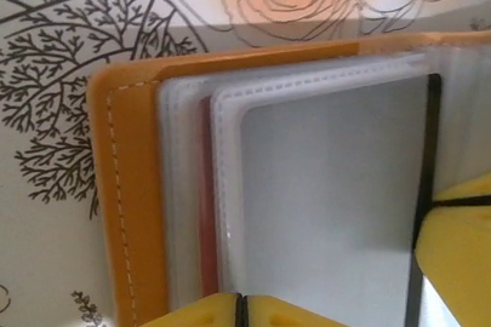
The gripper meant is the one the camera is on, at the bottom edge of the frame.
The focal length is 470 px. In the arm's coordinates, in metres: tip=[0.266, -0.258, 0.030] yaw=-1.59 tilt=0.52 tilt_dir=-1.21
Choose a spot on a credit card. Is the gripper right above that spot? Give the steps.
Credit card: at (206, 204)
Spot straight below the gripper: (229, 301)
Error right in the image ≈ -0.003 m
Error up in the image ≈ 0.023 m
Image right, in the arm's axes = (cos(yaw), sin(yaw)) = (cos(-1.59), sin(-1.59)) = (-0.019, -1.000)
Image up, in the arm's axes = (-sin(yaw), cos(yaw)) = (1.000, -0.019)
Move = error right × image right + error up × image up = -0.003 × (-0.019, -1.000) + 0.023 × (1.000, -0.019) = (0.023, 0.003) m
Target = tip + move = (0.266, -0.258) + (0.023, 0.003) = (0.289, -0.255) m
Distance to move = √(0.023² + 0.003²) = 0.023 m
Lined up (within 0.02 m)? 0.023 ≥ 0.02, so no
